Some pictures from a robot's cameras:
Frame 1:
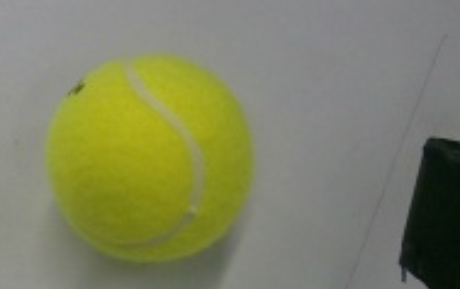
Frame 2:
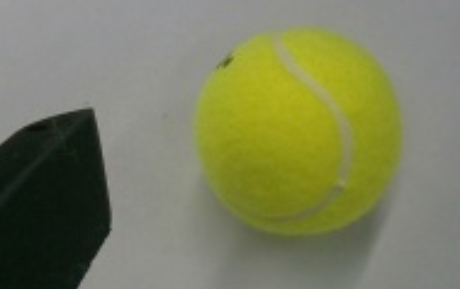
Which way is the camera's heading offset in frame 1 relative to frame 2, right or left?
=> Right
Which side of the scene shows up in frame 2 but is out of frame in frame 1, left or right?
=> Left
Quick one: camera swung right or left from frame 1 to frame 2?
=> Left
